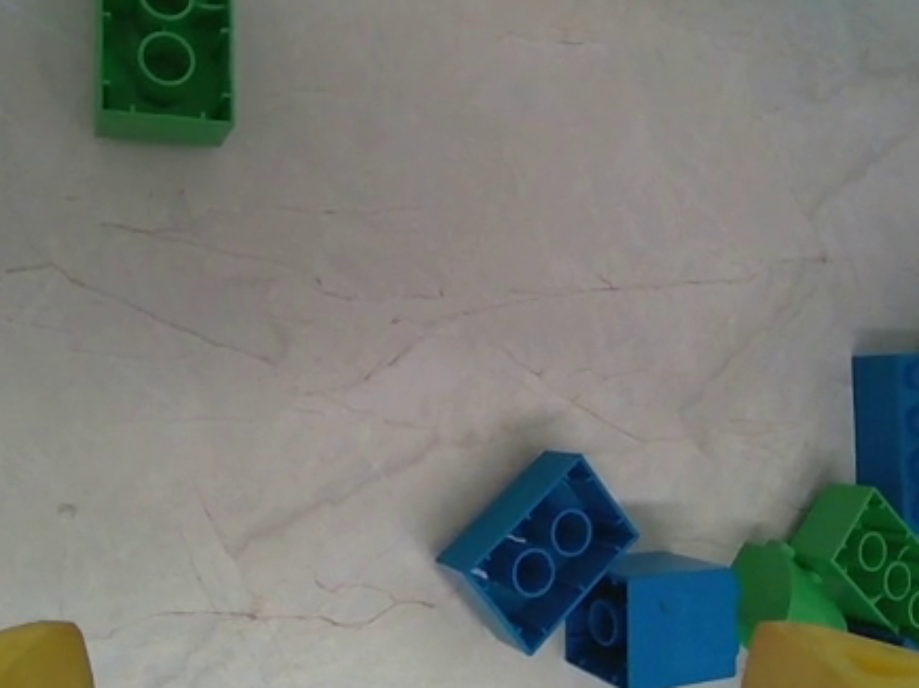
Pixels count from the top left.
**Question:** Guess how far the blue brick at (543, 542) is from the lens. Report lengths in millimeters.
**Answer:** 233 millimeters.

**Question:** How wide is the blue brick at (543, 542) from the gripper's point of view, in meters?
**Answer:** 0.035 meters.

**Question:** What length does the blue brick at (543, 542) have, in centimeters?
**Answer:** 5.0 centimeters.

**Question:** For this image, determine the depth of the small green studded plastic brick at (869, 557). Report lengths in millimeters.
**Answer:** 285 millimeters.

